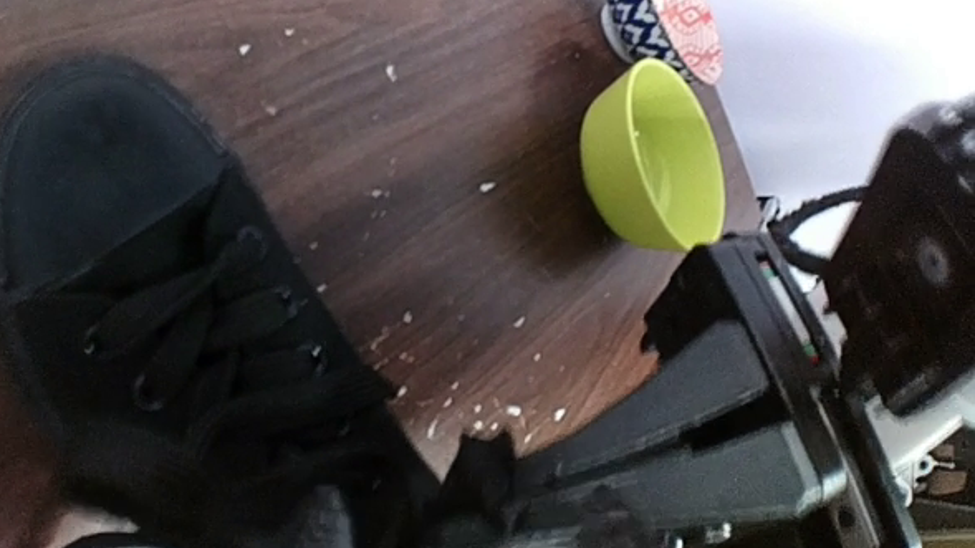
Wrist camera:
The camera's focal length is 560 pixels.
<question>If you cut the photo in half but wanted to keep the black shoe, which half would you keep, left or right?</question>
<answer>left</answer>
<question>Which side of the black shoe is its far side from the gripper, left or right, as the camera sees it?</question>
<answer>left</answer>
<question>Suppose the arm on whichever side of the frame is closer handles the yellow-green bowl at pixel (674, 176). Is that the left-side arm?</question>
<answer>no</answer>
